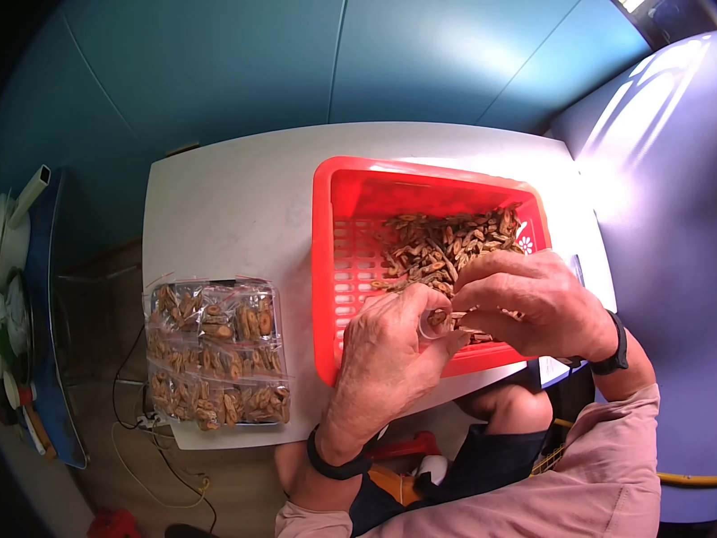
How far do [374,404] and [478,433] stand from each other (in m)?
0.405

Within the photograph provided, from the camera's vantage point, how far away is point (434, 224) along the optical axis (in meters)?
0.383

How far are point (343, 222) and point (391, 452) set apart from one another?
686 mm

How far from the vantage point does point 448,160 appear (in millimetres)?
451

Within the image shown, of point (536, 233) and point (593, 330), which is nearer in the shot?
point (593, 330)

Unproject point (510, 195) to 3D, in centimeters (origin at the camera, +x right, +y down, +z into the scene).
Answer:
(19.9, -9.9, 31.3)

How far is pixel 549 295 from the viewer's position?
0.451 ft

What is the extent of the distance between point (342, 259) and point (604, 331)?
327 mm

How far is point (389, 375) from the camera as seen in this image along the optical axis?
0.588ft

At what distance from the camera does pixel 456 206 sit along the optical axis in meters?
0.340

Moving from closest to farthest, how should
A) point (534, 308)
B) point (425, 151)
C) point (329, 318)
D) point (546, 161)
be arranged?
1. point (534, 308)
2. point (329, 318)
3. point (425, 151)
4. point (546, 161)

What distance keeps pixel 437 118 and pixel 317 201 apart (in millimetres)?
460

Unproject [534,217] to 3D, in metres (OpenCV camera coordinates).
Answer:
(0.231, -0.069, 0.304)

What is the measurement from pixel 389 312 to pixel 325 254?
90mm

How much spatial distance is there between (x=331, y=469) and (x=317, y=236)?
0.215 m

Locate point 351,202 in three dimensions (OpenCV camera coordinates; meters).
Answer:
(-0.010, -0.082, 0.331)

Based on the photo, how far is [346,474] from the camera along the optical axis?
199 mm

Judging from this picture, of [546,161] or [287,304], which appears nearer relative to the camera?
[287,304]

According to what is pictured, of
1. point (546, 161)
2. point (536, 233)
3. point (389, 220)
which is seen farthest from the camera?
point (546, 161)

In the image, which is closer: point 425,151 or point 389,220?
point 389,220

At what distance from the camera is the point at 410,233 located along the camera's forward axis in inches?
14.96

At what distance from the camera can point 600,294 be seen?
0.465 metres

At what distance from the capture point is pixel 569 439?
22.3 cm
